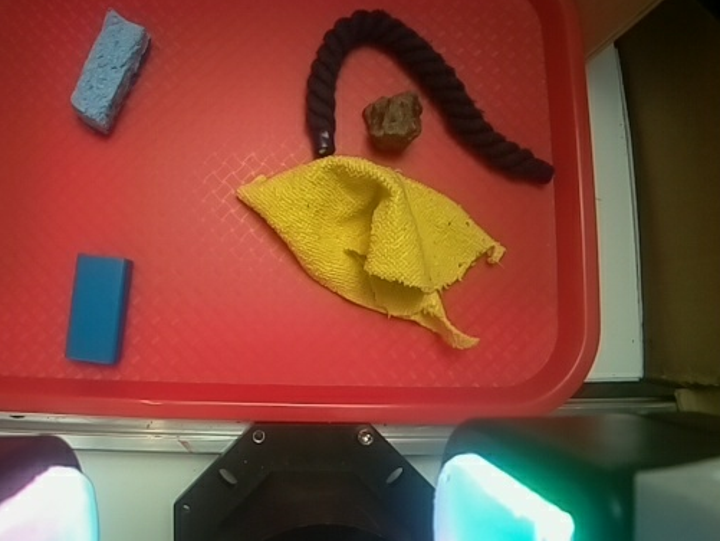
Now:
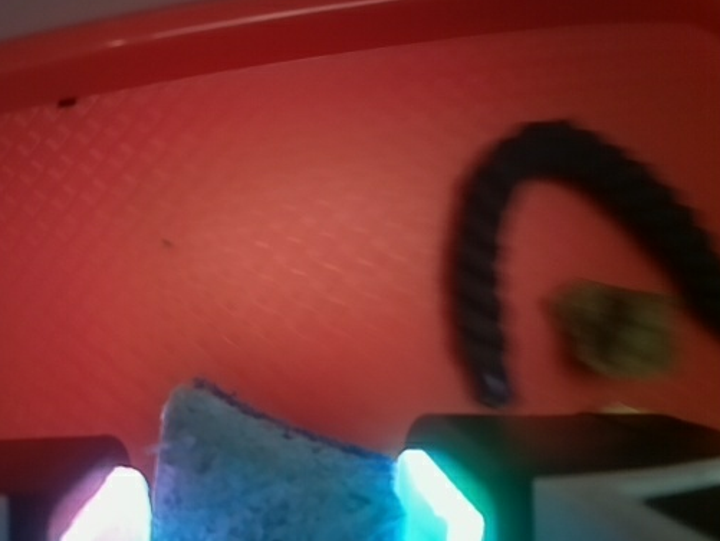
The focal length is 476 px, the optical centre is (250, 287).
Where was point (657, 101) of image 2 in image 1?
[448, 11]
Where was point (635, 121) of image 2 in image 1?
[431, 20]
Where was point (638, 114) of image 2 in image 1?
[433, 17]
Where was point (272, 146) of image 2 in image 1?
[221, 5]
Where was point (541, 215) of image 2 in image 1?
[363, 61]
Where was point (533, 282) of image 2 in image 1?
[353, 96]
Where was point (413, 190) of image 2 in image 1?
[293, 38]
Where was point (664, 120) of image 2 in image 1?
[450, 22]
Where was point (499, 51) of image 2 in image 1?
out of view
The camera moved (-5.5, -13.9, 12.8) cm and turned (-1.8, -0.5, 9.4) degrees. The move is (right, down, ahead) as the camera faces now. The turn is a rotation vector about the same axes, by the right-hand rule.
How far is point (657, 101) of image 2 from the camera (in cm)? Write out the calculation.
Match in image 1: (448, 11)
Lens distortion: too large to triangulate
Depth by eye ≈ 16.6 cm
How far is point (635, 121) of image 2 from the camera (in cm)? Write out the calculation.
Match in image 1: (431, 20)
Lens distortion: too large to triangulate
Depth by eye ≈ 16.6 cm
